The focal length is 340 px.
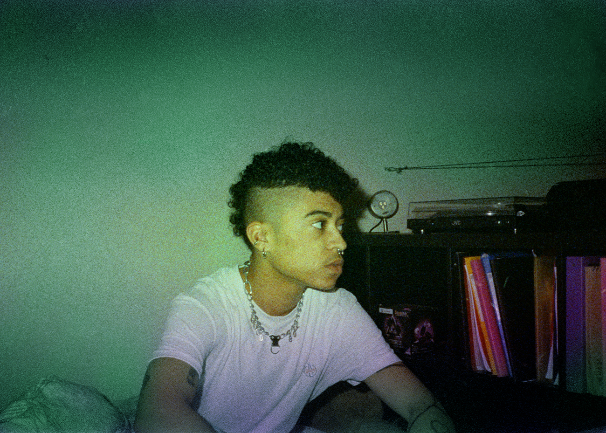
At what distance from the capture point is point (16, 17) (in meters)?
1.35

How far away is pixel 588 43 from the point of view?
2166 millimetres

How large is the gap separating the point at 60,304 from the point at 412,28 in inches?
87.0

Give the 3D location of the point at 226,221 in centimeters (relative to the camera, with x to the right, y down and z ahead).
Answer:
(-36, 2, 159)

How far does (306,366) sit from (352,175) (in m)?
0.98

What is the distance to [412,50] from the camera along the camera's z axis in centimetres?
189

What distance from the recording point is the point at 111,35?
1.46 m

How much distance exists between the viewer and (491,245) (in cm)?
116

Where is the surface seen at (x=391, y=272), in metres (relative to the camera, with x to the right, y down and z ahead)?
(0.37, 0.24, 1.42)

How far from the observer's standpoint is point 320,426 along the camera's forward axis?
148cm

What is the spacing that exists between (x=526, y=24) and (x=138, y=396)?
9.64 feet

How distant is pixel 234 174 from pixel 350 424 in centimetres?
121

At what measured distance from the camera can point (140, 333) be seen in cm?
148

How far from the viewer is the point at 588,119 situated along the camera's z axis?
216 cm

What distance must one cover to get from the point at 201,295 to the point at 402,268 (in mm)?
807

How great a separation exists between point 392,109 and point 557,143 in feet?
3.78

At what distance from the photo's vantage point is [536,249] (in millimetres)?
1197

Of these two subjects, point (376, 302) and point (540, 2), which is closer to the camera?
point (376, 302)

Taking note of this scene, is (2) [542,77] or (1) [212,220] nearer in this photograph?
(1) [212,220]

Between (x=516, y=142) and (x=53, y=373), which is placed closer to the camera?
(x=53, y=373)

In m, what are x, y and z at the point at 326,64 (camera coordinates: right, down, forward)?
(0.12, -0.79, 1.74)
